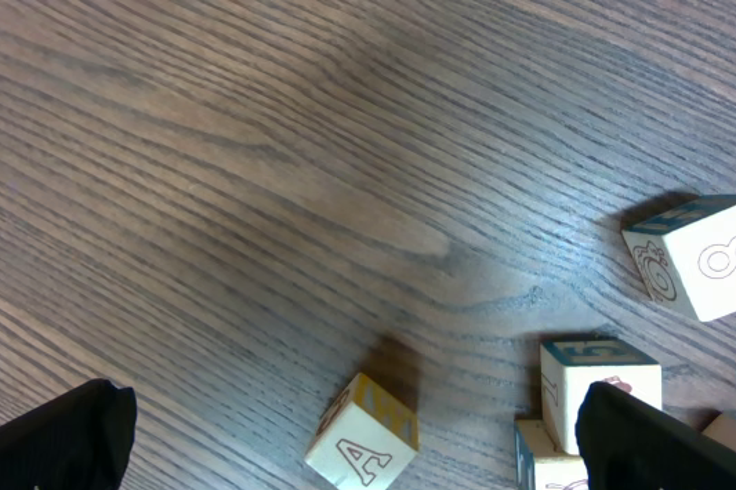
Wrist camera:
The distance separating the cube at column 706, row 260 from the fingertips is one hundred twenty-five millimetres.
